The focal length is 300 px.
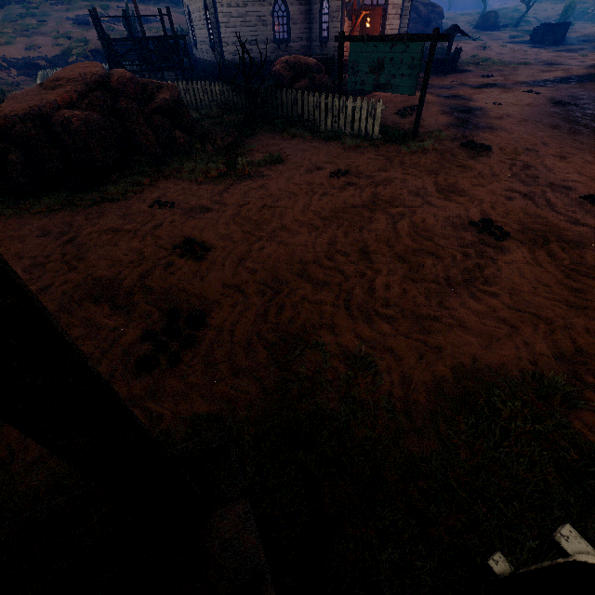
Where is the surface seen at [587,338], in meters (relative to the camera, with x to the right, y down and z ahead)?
(3.03, 0.43, 3.12)

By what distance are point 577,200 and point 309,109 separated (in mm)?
7594

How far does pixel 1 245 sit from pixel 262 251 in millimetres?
4467

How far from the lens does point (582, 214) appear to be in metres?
5.07

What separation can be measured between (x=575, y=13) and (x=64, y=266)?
84.3 meters

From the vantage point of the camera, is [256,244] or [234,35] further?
[234,35]

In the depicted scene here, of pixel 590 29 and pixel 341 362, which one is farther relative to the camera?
pixel 590 29

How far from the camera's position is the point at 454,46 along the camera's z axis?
28.7 metres

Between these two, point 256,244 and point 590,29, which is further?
point 590,29

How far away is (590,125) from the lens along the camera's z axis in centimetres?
896

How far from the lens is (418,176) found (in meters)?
6.58

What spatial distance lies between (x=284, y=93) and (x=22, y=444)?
36.5 feet

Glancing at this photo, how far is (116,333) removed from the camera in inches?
136

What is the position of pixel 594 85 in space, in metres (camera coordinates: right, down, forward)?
(13.97, -9.99, 13.99)

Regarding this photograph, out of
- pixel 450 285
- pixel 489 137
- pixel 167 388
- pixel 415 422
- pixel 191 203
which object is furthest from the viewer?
pixel 489 137

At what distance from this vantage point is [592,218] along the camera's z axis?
4.96m

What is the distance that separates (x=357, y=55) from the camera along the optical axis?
8.79 metres

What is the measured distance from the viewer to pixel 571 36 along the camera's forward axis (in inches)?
1398

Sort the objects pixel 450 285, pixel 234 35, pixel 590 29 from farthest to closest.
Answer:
pixel 590 29 > pixel 234 35 > pixel 450 285

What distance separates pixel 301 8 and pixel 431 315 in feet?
77.4

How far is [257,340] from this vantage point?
3.27 m

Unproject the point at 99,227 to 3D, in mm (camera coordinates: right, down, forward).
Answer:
(-3576, -1264, 5359)

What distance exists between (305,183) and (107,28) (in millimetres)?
37751
